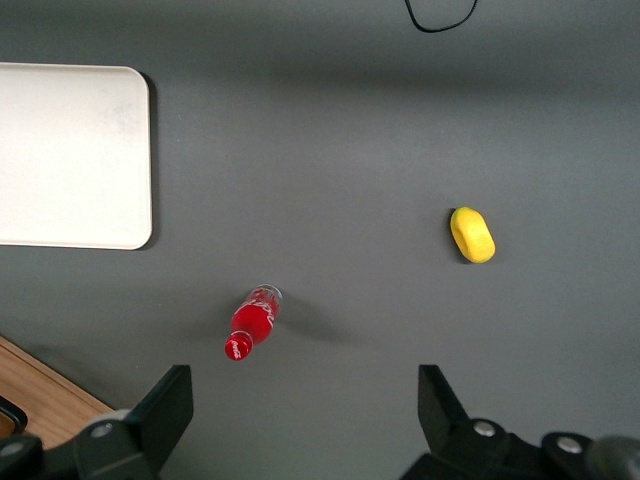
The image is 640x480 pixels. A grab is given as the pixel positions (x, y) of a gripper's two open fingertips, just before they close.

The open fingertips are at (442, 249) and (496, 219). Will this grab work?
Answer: Yes

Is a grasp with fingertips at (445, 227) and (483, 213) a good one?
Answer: Yes

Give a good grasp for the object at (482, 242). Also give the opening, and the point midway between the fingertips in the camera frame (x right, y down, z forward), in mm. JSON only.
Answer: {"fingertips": [[447, 243], [491, 227]], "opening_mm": 69, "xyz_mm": [214, -7, 568]}

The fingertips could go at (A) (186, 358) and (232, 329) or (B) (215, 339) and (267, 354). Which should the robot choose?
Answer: B

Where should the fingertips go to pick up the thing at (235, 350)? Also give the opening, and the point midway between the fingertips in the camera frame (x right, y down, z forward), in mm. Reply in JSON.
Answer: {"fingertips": [[224, 328], [262, 348]], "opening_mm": 50, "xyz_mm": [-96, 115, 452]}

